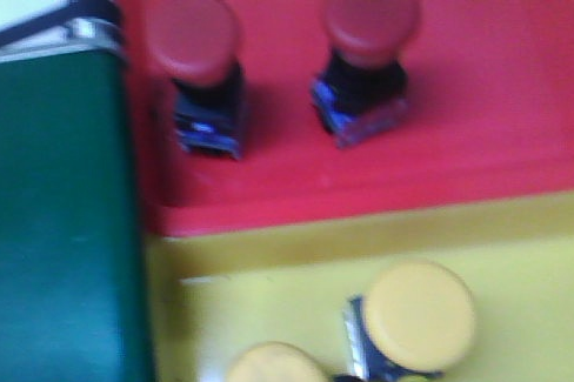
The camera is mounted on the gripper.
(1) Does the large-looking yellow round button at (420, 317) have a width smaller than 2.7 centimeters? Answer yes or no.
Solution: no
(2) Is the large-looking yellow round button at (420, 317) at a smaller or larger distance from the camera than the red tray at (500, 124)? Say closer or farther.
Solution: closer
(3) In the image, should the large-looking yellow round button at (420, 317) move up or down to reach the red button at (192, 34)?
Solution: up
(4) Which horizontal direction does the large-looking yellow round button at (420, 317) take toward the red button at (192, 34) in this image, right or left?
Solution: left
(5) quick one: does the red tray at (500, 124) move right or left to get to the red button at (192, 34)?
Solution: left
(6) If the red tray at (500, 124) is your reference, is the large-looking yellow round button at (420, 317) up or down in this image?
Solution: down
